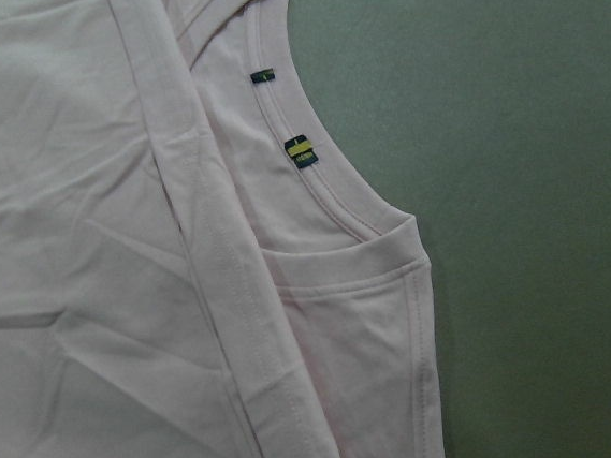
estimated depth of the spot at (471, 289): 21.8 centimeters
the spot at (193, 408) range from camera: 21.1 centimeters
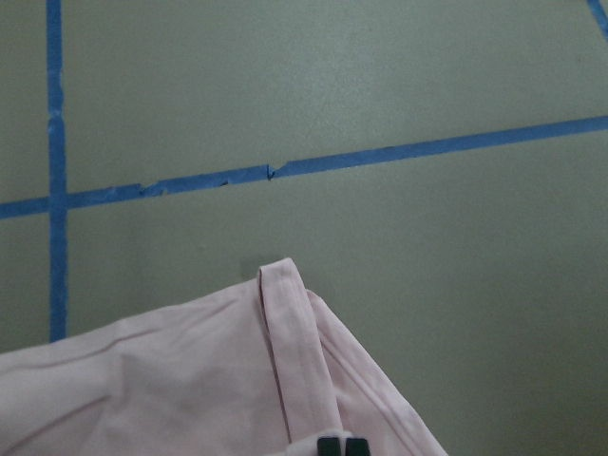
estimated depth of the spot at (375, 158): 28.1 centimeters
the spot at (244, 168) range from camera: 27.3 centimeters
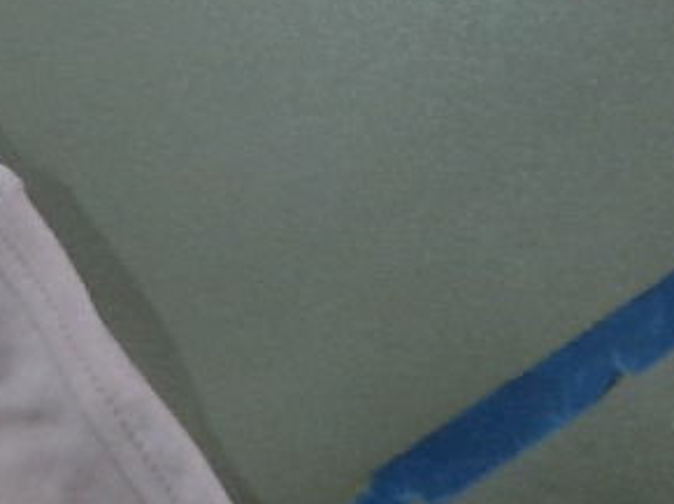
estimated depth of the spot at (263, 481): 17.6 centimeters
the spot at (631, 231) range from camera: 17.8 centimeters
